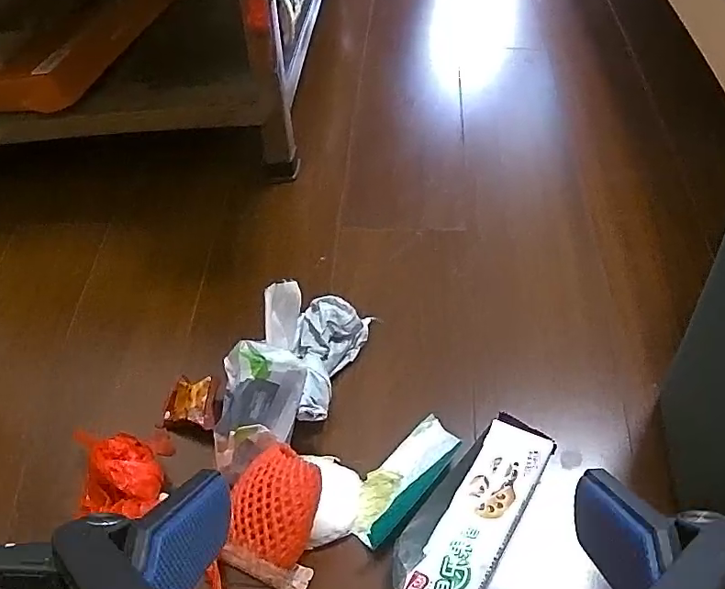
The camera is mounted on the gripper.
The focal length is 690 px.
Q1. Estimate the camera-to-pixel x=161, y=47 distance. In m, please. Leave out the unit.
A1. 0.828

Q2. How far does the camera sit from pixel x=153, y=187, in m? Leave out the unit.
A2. 0.813

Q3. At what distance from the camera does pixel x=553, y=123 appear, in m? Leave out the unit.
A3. 0.857

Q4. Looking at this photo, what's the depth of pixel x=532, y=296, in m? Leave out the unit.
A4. 0.664

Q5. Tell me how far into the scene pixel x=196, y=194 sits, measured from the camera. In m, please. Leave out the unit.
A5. 0.796

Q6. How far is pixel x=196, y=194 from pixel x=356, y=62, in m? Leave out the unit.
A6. 0.342

